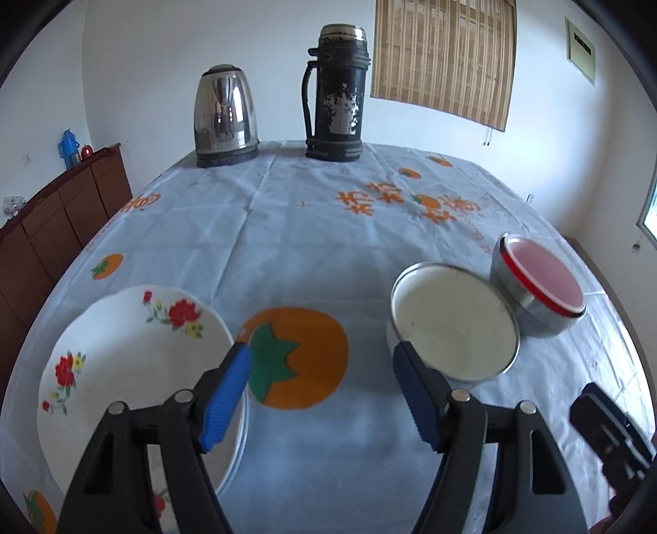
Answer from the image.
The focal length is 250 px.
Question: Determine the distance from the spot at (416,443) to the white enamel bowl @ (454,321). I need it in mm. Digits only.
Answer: 113

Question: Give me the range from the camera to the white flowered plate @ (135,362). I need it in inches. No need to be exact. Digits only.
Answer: 6

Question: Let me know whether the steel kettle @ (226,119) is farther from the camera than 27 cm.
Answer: yes

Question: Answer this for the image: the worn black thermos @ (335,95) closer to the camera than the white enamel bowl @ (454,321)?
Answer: no

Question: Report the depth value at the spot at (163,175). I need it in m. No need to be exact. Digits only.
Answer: 0.48

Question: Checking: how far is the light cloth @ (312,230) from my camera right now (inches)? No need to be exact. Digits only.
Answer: 12

